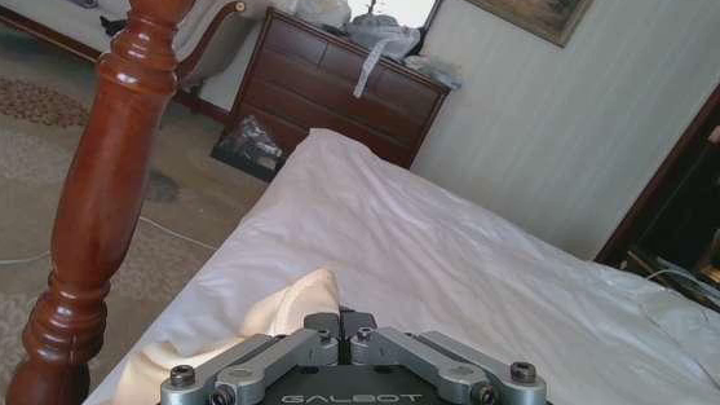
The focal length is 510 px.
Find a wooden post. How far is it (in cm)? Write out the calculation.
Pixel: (101, 203)
Edge pixels: (72, 166), (145, 187)
Size in the image = √((145 - 72)² + (187 - 166)²) = 76 px
Actual size ≈ 8.6 cm
Depth = focal length × actual size / size in the image = 510 × 8.6 / 76 = 57.7 cm
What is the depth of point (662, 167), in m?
3.354
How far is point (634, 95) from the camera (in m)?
3.313
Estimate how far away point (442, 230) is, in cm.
124.5
